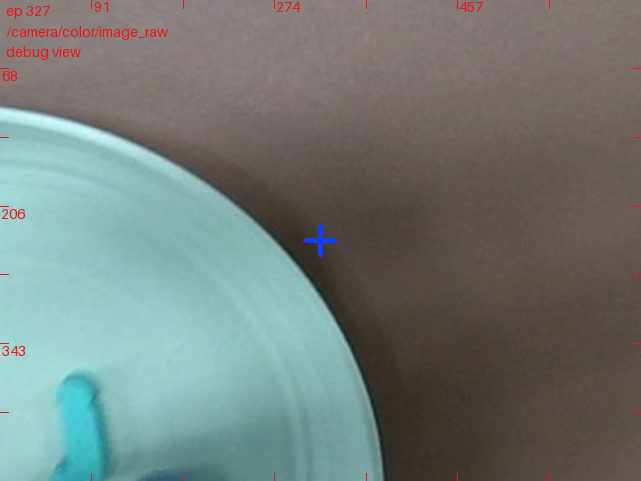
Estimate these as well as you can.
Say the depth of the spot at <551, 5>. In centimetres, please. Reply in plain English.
I'd estimate 22.2 cm.
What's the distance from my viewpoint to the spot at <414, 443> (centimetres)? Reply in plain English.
It's 23.9 cm away.
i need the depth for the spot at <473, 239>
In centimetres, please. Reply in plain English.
23.1 cm, roughly.
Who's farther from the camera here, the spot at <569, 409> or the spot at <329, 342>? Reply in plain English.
The farther one is the spot at <569, 409>.
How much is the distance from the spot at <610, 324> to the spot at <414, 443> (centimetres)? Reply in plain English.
Somewhere around 6.2 cm.
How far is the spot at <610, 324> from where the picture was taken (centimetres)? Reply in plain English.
That's 23.7 cm.
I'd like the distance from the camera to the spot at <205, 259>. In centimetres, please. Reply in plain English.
The camera is 21.1 cm from the spot at <205, 259>.
